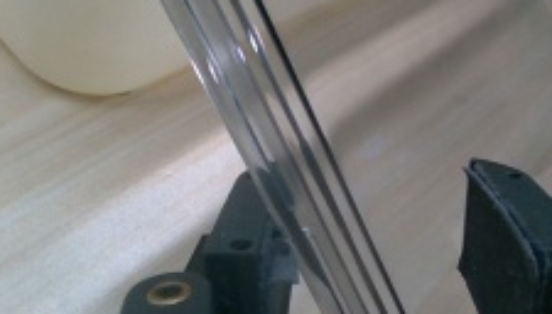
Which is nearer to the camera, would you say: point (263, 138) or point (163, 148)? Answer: Point (263, 138), it seems.
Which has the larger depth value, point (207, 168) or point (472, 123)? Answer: Point (472, 123) is deeper.
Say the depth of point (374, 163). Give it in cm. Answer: Maybe 18.4 centimeters.
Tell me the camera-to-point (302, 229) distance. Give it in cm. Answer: 7.6 centimeters.
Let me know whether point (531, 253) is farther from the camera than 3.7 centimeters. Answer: Yes.
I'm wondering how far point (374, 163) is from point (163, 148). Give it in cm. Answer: approx 7.1 centimeters
